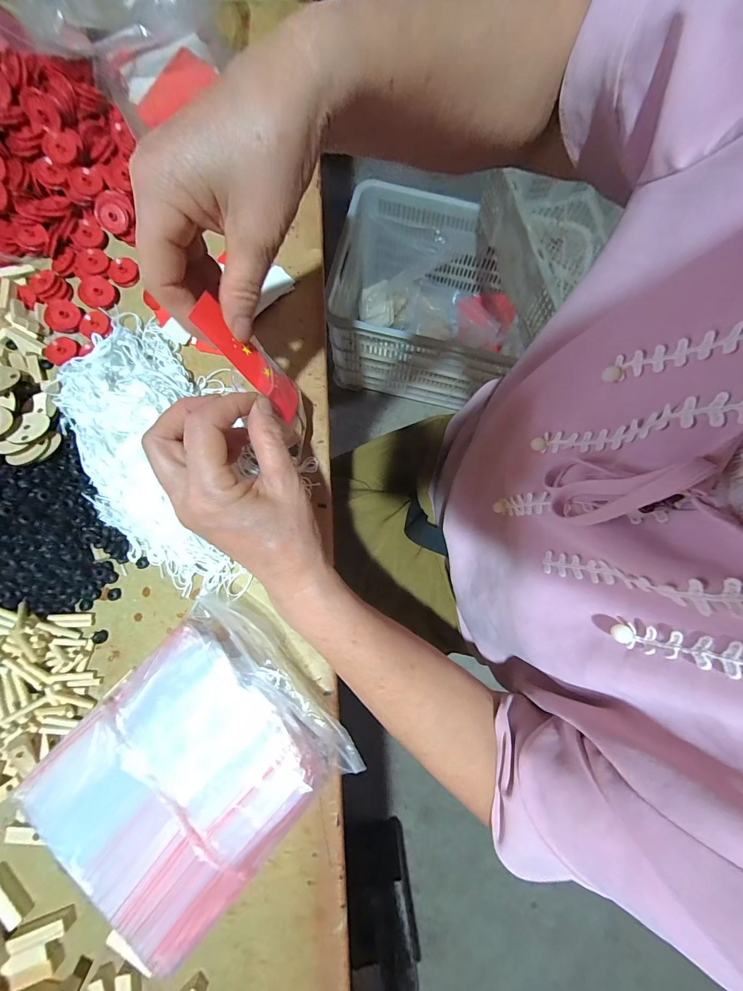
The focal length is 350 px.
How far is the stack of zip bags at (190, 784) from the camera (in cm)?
26.2
